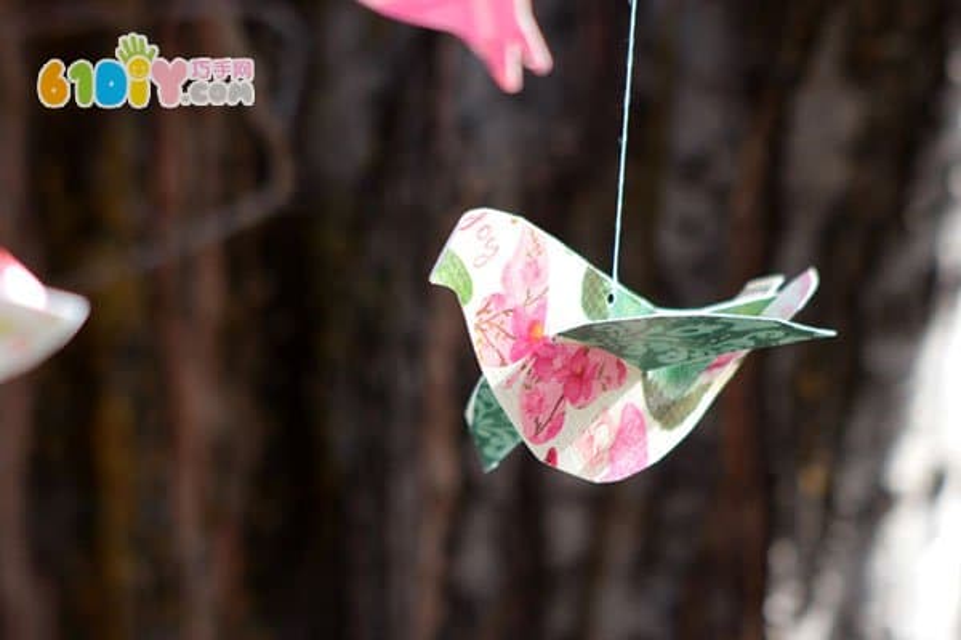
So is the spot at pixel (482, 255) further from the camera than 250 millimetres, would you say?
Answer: yep
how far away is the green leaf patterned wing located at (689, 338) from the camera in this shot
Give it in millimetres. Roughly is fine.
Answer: 481 millimetres
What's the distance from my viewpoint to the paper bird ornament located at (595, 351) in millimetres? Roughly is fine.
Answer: 516 millimetres
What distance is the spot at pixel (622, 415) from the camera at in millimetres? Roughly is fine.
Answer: 518 millimetres
